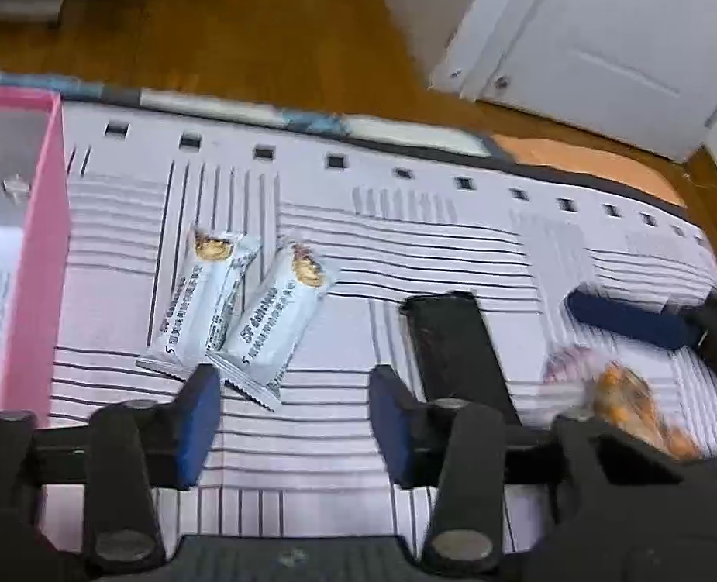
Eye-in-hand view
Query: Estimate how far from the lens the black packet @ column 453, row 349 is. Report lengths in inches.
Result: Around 13.9 inches.
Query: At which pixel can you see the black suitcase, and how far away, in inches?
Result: I don't see a black suitcase.
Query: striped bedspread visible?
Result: Yes.
